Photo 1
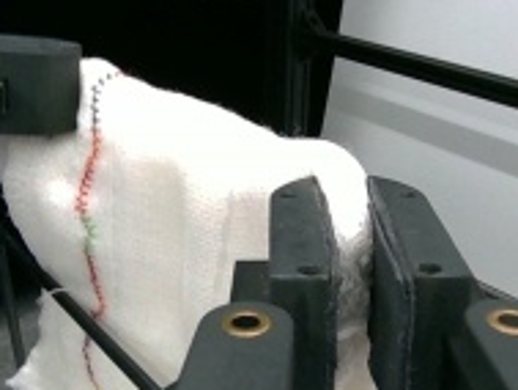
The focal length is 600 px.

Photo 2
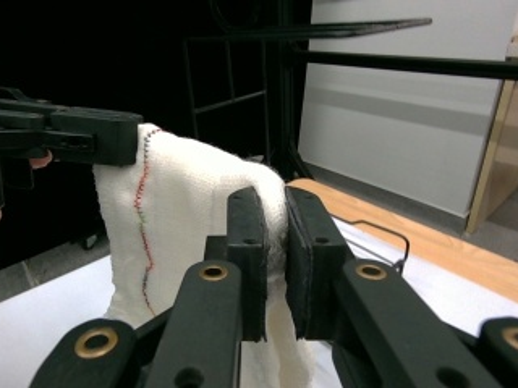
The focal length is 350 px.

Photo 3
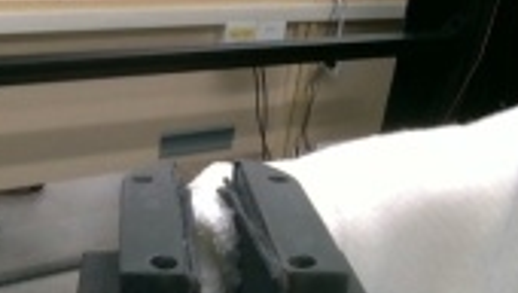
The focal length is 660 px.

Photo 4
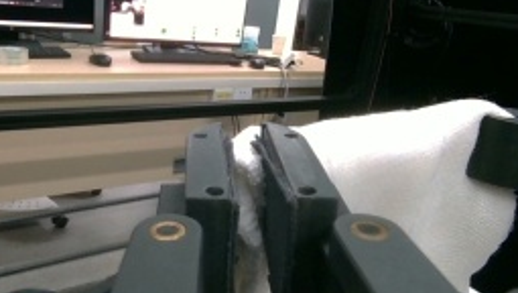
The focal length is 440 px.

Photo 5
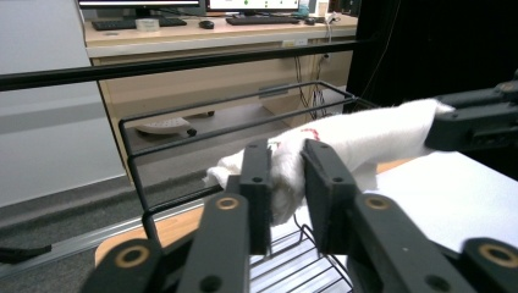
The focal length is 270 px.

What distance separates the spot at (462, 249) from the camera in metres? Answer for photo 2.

approximately 0.471 metres

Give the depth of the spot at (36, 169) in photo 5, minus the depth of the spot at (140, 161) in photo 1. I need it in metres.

0.995 metres

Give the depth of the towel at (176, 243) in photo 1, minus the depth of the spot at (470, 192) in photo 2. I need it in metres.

-1.214 metres

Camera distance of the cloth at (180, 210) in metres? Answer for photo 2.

approximately 0.165 metres

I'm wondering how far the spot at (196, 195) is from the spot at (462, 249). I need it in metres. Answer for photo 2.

approximately 0.439 metres

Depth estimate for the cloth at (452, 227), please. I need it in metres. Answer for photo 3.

approximately 0.142 metres

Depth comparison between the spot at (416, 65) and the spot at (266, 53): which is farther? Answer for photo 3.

the spot at (416, 65)

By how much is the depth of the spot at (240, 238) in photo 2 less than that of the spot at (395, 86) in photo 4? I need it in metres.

1.558 metres

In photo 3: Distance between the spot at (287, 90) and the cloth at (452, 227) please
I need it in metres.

approximately 1.569 metres

